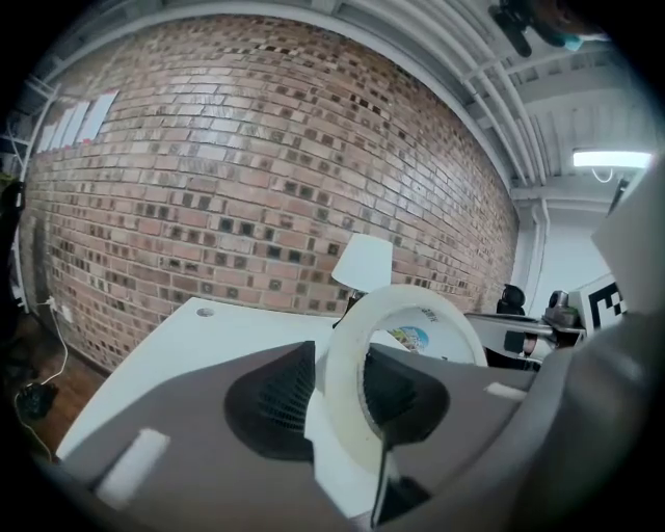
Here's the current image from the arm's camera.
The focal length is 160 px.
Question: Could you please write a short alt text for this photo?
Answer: A gripper holds a roll of tape above a white table beside a brick wall.

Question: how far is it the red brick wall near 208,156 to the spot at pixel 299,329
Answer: Approx. 691mm

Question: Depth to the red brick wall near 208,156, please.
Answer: Approx. 398mm

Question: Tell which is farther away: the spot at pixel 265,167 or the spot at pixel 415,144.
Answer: The spot at pixel 415,144

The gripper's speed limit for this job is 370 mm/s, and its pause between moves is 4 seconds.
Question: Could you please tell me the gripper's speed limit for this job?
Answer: The gripper's speed limit for this job is 370 mm/s.

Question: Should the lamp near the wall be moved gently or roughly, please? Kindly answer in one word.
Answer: Gently

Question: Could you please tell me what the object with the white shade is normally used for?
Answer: Giving light

